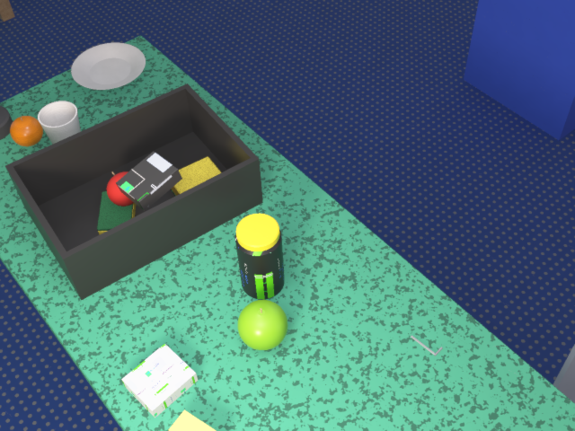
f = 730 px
The depth of the cup at pixel (58, 118) minus the depth of the box at pixel (149, 180) comes out to 0.21 meters.
The camera is separated from the jar at pixel (260, 256) by 1.16 meters.
From the viewpoint of this photo, point (107, 344) is 1.22 meters away.
The camera is separated from point (193, 66) by 2.89 meters.
The depth at point (349, 11) is 3.09 meters.
Seen from the camera, of point (407, 217) and point (144, 173) the further one is point (407, 217).
Measured in 3D, the distance from the box at pixel (149, 180) to the cup at pixel (58, 118) is 0.34 meters.
